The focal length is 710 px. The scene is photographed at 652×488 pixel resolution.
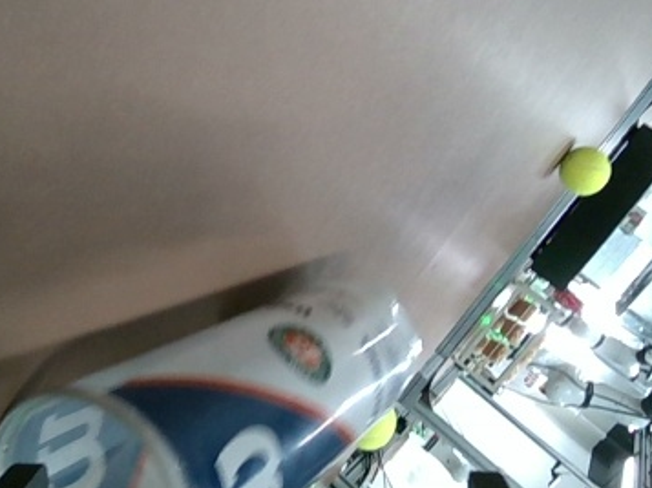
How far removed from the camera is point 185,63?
0.529 ft

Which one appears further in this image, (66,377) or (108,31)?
(66,377)

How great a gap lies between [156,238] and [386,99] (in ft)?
0.397

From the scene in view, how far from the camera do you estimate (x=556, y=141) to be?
0.813m

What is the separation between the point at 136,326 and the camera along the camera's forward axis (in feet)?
0.762

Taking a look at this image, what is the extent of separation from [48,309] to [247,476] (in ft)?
0.246

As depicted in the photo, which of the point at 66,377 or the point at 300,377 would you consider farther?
the point at 300,377

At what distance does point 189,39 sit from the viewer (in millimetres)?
157

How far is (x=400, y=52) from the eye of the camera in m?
0.262

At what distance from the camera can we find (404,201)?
0.420 metres

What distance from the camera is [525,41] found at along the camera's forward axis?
1.312 ft

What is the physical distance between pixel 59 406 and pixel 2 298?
0.046m

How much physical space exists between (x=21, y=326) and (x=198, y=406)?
0.182 feet

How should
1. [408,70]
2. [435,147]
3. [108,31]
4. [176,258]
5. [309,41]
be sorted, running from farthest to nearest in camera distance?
[435,147] > [408,70] > [176,258] > [309,41] > [108,31]

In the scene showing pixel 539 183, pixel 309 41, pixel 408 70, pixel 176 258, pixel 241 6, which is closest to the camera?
pixel 241 6

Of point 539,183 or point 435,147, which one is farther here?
point 539,183

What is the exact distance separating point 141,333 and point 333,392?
7.1 cm

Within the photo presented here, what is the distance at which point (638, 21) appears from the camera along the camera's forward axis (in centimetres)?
70.8

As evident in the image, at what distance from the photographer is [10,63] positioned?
0.121 m

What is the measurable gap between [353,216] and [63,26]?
23.8cm

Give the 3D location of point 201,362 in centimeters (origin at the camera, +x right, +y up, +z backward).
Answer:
(-3.9, -3.7, -22.1)

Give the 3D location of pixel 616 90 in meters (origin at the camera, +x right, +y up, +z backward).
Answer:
(0.400, 0.212, -0.986)

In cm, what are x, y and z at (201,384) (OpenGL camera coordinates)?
(-3.7, -4.2, -21.2)
